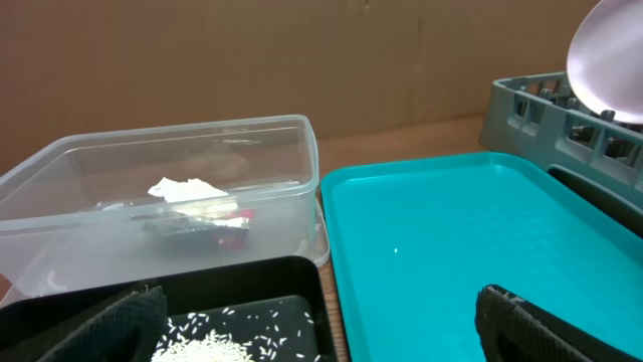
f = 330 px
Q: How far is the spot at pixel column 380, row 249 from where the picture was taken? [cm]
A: 35.1 cm
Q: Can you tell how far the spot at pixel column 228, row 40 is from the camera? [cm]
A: 51.8 cm
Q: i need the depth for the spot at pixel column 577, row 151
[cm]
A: 39.4 cm
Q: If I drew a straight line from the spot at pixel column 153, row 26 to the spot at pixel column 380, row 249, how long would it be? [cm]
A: 46.3 cm
